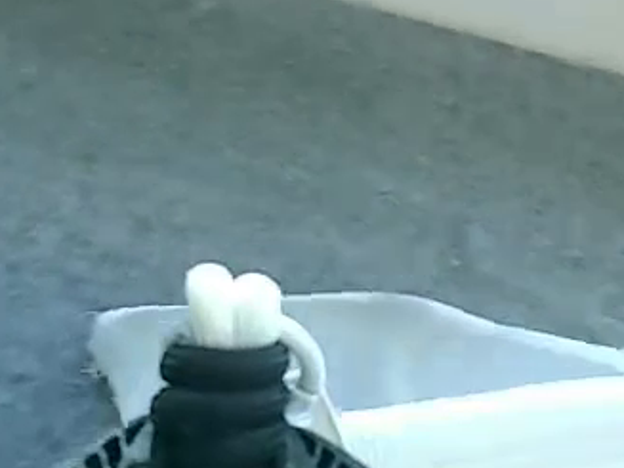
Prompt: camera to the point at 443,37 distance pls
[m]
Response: Estimated at 0.464 m.

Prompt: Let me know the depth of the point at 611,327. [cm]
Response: Looks like 36.9 cm.

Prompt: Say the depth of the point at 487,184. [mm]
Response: Roughly 405 mm from the viewpoint.

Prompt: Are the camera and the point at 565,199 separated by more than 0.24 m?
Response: yes

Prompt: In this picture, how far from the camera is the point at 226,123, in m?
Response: That's 0.398 m.

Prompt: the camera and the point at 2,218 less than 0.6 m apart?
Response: yes

